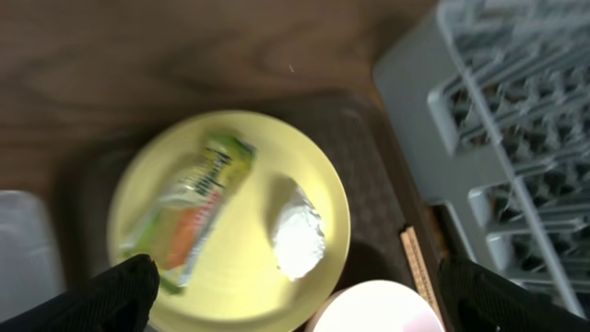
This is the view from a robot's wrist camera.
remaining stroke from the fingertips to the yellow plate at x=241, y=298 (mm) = 97
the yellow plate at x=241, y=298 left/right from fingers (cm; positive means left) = 4.4
